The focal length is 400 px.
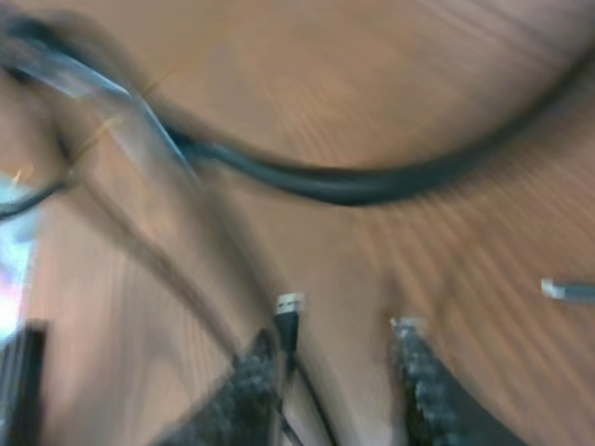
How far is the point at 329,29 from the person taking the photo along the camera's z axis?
1.654 ft

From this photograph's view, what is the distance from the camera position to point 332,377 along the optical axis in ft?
0.889

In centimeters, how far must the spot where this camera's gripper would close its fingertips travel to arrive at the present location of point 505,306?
17.8

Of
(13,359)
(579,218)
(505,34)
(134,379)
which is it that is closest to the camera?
(579,218)

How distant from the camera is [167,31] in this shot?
0.697 m

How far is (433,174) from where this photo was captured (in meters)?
0.305

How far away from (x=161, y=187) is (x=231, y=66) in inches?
8.45

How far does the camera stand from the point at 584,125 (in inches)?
9.96

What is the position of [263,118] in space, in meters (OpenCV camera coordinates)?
(-0.040, -0.125, 0.484)

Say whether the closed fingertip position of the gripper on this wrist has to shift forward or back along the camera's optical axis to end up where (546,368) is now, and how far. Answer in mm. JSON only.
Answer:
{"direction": "forward", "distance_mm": 107}

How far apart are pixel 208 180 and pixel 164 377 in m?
0.223

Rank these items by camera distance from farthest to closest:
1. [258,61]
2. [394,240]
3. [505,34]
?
[258,61] → [505,34] → [394,240]

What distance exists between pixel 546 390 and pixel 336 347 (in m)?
0.130

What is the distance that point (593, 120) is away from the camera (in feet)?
0.825

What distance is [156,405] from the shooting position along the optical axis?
352 mm

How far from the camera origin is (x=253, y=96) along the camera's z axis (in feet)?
1.725

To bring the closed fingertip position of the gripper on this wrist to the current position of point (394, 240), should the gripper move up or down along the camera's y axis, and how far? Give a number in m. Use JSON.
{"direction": "up", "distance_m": 0.021}

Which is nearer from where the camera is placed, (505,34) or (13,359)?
(505,34)

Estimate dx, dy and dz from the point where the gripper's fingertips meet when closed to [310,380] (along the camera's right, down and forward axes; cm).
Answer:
(0.2, 7.5, 18.4)

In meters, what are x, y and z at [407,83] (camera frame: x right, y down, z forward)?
(0.104, -0.132, 0.372)

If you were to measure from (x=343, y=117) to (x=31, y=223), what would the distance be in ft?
2.170

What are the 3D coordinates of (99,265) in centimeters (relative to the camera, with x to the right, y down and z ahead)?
(-24.9, 5.4, 52.8)

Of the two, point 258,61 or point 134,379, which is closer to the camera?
point 134,379

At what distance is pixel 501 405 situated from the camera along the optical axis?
206 millimetres

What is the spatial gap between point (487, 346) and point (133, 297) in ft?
1.205

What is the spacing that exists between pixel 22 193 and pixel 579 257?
3.006 feet

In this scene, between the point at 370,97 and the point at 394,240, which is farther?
the point at 370,97
